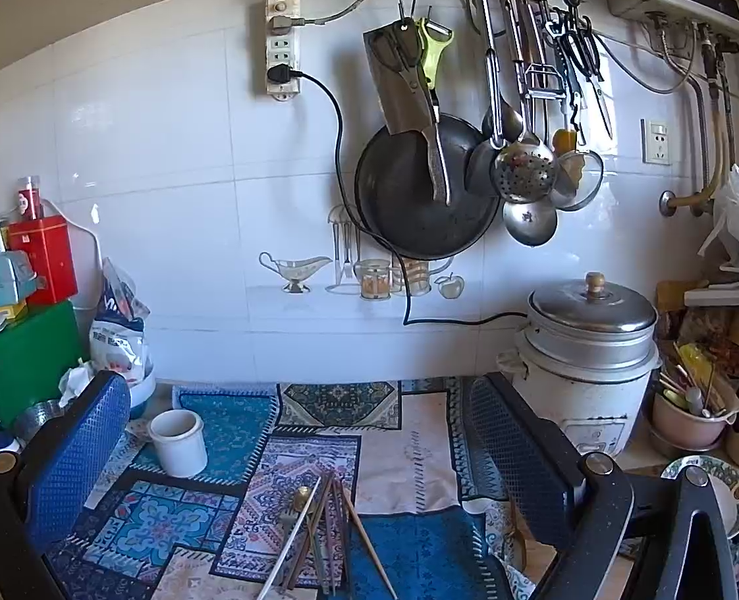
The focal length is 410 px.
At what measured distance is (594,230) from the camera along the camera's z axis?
0.686 meters

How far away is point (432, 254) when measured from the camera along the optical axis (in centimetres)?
66.0

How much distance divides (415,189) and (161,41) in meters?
0.555

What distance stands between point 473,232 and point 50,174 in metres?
0.887

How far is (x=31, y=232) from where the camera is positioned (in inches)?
24.35

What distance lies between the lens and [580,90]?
0.518m

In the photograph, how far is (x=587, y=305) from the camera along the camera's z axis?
0.559 meters

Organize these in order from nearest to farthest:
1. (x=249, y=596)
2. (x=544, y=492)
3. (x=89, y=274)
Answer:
(x=544, y=492)
(x=249, y=596)
(x=89, y=274)

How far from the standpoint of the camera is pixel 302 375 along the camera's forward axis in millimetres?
796

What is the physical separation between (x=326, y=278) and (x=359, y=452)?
31.9 cm

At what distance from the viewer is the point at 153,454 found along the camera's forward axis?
0.632 meters

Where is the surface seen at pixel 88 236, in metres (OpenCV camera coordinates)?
(-0.596, -0.127, 0.709)

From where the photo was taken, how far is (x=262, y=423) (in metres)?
0.757

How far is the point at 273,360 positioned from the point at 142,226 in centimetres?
37.8

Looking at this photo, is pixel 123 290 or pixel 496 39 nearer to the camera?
pixel 496 39

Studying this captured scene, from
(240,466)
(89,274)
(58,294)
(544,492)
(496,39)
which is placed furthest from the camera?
(89,274)

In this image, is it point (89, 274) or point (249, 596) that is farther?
point (89, 274)

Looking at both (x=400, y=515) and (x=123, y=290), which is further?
(x=123, y=290)

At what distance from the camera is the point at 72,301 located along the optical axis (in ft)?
2.486

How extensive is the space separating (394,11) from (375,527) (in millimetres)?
810

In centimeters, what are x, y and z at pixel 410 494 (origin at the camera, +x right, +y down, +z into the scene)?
(7.3, 30.2, 58.2)

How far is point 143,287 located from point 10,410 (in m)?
0.389

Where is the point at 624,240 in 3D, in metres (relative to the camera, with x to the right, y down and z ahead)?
(0.516, -0.103, 0.689)
